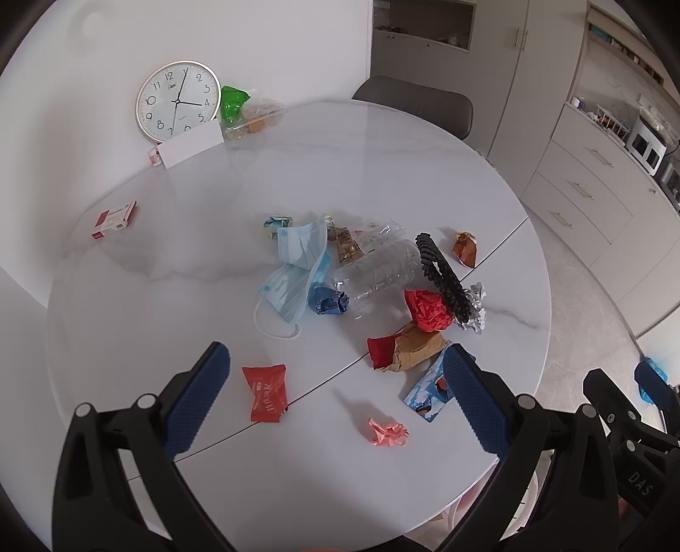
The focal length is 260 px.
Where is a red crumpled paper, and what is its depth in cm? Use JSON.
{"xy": [429, 310], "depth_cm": 29.2}
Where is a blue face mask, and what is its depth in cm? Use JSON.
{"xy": [298, 268], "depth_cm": 38.3}
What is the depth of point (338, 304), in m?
0.36
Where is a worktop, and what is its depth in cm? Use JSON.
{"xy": [179, 263], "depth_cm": 41.2}
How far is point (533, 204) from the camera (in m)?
1.49
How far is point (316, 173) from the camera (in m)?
0.54
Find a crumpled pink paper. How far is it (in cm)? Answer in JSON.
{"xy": [388, 433], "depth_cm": 26.9}
